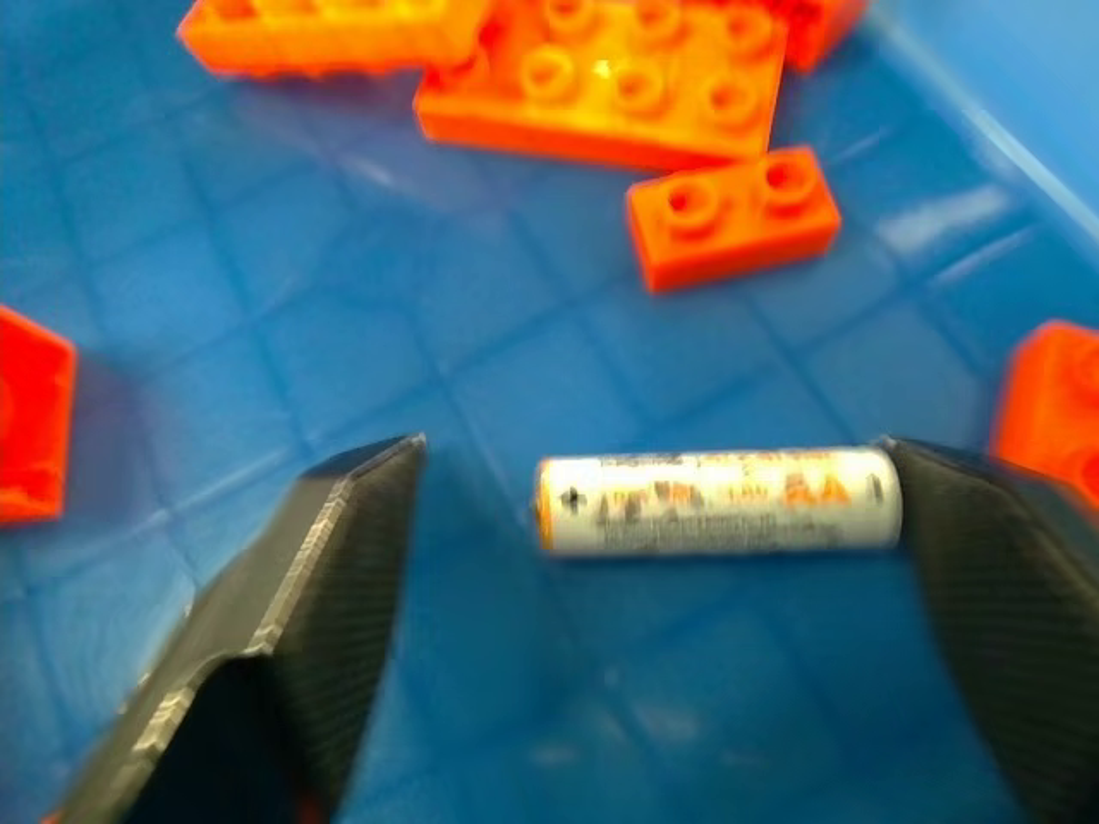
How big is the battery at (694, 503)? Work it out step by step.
Actual span ≈ 5.0 cm
Endpoints: (536, 509), (900, 497)
Apparent span = √((900 - 536)² + (509 - 497)²) = 364 px
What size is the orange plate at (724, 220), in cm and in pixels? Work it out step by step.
Actual span ≈ 3.2 cm
Endpoints: (634, 242), (829, 195)
Apparent span = √((829 - 634)² + (242 - 195)²) = 201 px
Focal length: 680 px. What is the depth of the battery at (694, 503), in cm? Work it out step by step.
Distance = focal length × actual span / apparent span = 680 × 5.0 / 364 = 9.3 cm
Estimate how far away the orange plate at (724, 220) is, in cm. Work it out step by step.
Distance = focal length × actual span / apparent span = 680 × 3.2 / 201 = 10.8 cm
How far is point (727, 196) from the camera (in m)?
0.111
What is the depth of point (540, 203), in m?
0.124
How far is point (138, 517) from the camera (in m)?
0.112
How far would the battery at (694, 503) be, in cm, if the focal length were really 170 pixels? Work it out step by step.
Distance = focal length × actual span / apparent span = 170 × 5.0 / 364 = 2.3 cm
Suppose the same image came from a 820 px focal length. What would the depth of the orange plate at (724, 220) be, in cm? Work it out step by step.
Distance = focal length × actual span / apparent span = 820 × 3.2 / 201 = 13.1 cm
